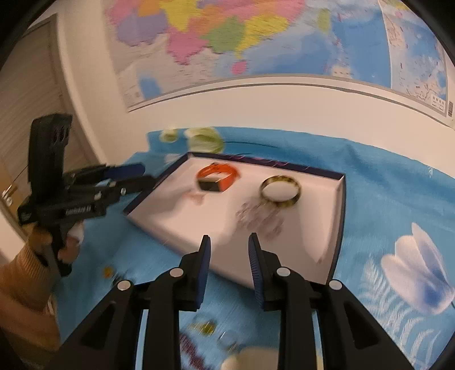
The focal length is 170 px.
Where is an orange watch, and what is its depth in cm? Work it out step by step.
Location: (209, 184)
Endpoints: (199, 186), (235, 168)
Size in the image = √((235 − 199)² + (186 − 168)²) = 40 px
Real size ≈ 6.7 cm
Distance from the camera = focal length × real size ÷ size in the image = 170 × 6.7 ÷ 40 = 28.5 cm
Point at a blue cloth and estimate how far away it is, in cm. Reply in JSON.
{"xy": [373, 213], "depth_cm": 17.7}
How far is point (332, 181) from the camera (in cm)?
22.2
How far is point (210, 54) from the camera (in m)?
0.27
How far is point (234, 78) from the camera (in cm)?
28.6
